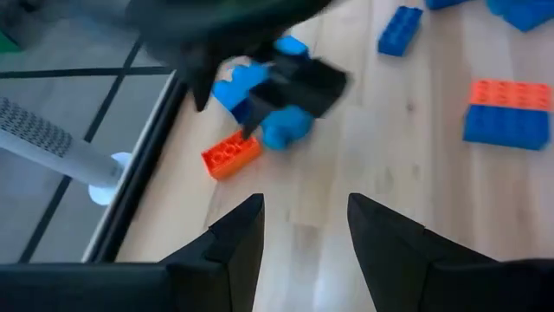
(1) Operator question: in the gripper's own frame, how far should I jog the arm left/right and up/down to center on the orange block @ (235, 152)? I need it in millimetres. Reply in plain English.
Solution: To line the gripper up with the orange block @ (235, 152) in its own frame, it should move 60 mm left and 46 mm down.
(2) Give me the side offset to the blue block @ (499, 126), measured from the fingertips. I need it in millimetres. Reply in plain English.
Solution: Laterally, the blue block @ (499, 126) lies away from the gripper tips by 193 mm right.
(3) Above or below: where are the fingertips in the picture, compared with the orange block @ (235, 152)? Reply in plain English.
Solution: In the picture, the fingertips are below the orange block @ (235, 152).
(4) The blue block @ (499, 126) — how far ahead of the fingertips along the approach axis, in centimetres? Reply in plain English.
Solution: The remaining forward travel before the fingers are even with the blue block @ (499, 126) is 15.7 cm.
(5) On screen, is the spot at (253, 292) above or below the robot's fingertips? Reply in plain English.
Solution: In the picture, the spot at (253, 292) is below the robot's fingertips.
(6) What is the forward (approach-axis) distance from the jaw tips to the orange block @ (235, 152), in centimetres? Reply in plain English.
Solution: Depth-wise, along the approach, the orange block @ (235, 152) lies in front of the fingers by 20.3 cm.
